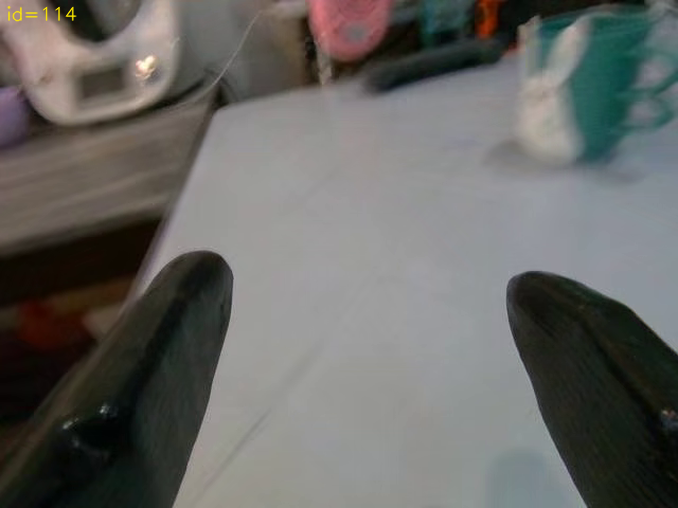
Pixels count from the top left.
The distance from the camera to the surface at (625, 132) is 29 centimeters.
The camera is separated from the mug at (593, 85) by 28 centimeters.
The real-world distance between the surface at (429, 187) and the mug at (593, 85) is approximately 13 centimeters.
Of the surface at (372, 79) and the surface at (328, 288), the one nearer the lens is the surface at (328, 288).
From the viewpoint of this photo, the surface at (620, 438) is 6 centimeters away.
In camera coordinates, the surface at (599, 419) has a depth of 7 centimeters.
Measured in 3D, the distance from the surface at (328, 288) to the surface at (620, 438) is 21 centimeters.
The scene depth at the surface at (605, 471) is 7 centimeters.
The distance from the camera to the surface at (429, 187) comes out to 34 centimeters.
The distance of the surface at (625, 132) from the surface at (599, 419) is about 30 centimeters.
